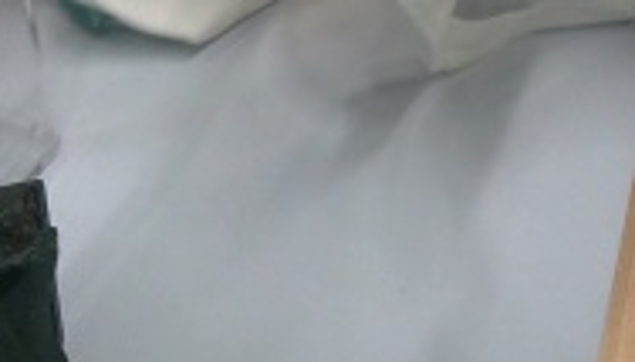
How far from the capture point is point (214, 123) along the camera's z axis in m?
0.260

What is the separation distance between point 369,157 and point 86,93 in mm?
104

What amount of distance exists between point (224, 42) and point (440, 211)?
114 mm

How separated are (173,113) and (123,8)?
1.77 inches

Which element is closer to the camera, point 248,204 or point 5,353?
point 5,353

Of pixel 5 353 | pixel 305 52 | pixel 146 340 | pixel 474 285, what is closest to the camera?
pixel 5 353

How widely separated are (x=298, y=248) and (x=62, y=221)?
0.237 ft

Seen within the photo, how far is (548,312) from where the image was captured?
21.6 cm

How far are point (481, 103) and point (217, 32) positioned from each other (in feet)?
0.347

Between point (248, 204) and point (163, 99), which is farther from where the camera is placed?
point (163, 99)

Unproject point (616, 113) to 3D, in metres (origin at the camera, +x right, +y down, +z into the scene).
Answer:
(0.117, -0.026, 0.282)

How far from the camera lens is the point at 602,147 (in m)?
0.268

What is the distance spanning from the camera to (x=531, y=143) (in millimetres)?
267

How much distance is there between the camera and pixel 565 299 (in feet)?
0.722

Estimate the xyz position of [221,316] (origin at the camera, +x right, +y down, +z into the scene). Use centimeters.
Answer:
(-2.7, 3.8, 20.7)

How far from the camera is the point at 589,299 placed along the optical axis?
0.724ft

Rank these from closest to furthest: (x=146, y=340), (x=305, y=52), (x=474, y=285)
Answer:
(x=146, y=340) < (x=474, y=285) < (x=305, y=52)

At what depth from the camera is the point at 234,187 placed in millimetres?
240

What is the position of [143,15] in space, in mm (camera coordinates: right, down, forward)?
(-64, -61, 274)

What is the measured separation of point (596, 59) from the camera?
1.003ft

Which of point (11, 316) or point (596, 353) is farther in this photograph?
point (596, 353)

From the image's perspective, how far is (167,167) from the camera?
244mm

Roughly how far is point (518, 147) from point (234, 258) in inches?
4.45
